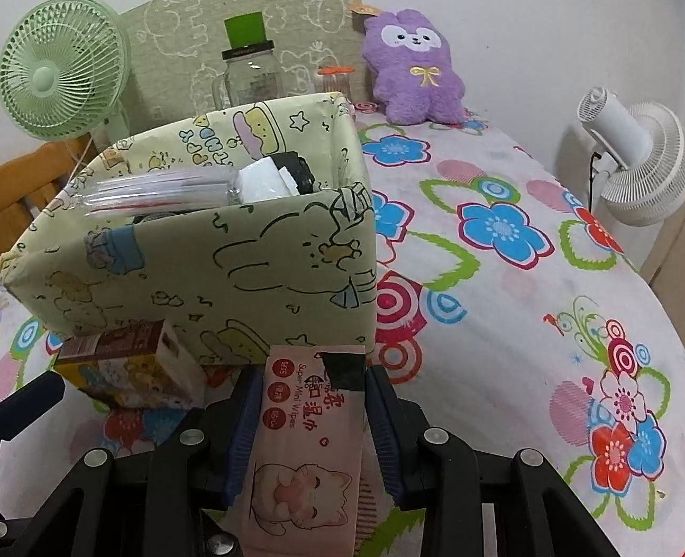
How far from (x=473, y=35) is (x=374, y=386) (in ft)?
2.05

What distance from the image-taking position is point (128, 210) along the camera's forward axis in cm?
15.6

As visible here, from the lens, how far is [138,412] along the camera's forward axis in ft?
0.48

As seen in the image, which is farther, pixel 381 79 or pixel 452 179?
pixel 381 79

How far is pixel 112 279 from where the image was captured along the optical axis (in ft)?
0.36

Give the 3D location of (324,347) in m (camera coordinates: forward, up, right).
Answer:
(0.128, -0.027, -0.007)

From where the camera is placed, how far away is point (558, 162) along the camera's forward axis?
2.023 ft

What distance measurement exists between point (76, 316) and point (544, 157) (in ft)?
2.73

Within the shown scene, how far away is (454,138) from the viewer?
1.215ft

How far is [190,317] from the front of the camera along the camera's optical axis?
0.13 metres

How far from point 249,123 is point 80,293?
6.30 inches

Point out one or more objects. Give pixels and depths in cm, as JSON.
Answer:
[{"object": "pale green cartoon-print fabric bin", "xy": [231, 268], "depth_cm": 11.2}, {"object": "flat pink wet-wipe pack", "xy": [302, 464], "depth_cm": 9.3}]

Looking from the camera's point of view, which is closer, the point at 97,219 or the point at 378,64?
the point at 97,219

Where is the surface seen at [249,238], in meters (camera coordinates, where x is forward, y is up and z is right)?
(0.101, 0.013, -0.030)

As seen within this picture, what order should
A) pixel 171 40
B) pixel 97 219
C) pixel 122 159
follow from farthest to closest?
1. pixel 171 40
2. pixel 122 159
3. pixel 97 219

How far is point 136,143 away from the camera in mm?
204

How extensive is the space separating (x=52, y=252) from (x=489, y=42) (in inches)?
26.63

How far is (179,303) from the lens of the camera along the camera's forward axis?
12.4 cm
